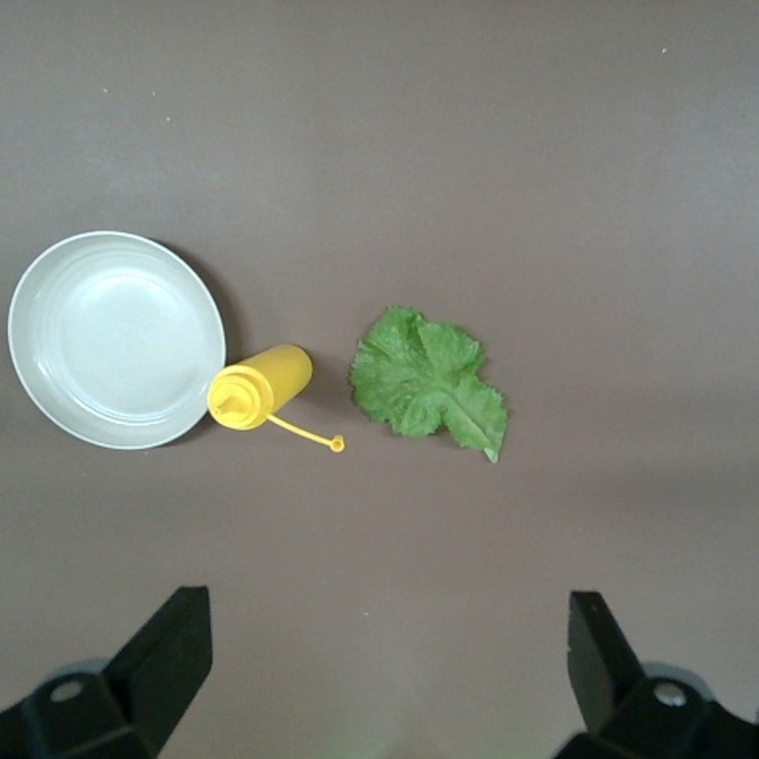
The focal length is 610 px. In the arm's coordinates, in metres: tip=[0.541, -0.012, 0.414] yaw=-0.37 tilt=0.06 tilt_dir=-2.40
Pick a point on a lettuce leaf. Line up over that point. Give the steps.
Lettuce leaf: at (430, 381)
Spot straight below the gripper: (431, 373)
Error right in the image ≈ 0.000 m
Error up in the image ≈ -0.008 m
Image right, in the arm's axes = (cos(yaw), sin(yaw)) = (cos(-0.37), sin(-0.37)) = (0.932, -0.362)
Image up, in the arm's axes = (-sin(yaw), cos(yaw)) = (0.362, 0.932)
Move = error right × image right + error up × image up = 0.000 × (0.932, -0.362) + (-0.008) × (0.362, 0.932) = (-0.003, -0.007) m
Target = tip + move = (0.541, -0.012) + (-0.003, -0.007) = (0.538, -0.019) m
Length of the move = √((-0.003)² + (-0.007)²) = 0.008 m
Lined up to begin with (within 0.02 m)? 0.008 < 0.02, so yes
